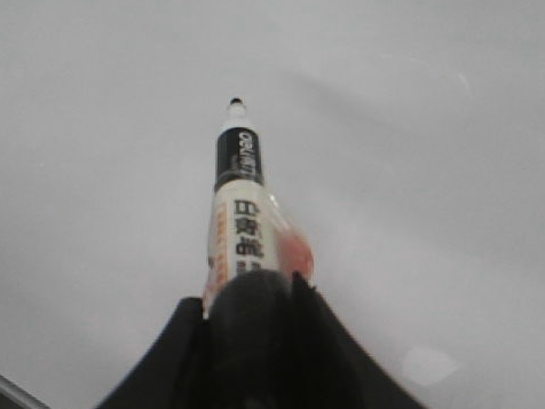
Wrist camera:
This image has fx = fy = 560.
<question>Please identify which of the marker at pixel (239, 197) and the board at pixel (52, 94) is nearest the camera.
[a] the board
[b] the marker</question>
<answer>b</answer>
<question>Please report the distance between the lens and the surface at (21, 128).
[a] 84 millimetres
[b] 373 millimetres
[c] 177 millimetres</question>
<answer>b</answer>
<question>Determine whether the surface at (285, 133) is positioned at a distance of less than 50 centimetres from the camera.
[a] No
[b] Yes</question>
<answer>b</answer>
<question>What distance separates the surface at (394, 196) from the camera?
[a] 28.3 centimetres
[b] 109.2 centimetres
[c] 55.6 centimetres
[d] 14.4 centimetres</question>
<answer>a</answer>
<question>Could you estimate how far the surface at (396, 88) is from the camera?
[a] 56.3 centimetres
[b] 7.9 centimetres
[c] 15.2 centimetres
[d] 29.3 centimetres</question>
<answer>d</answer>
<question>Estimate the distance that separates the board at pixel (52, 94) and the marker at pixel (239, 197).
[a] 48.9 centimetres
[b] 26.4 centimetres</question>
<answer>b</answer>
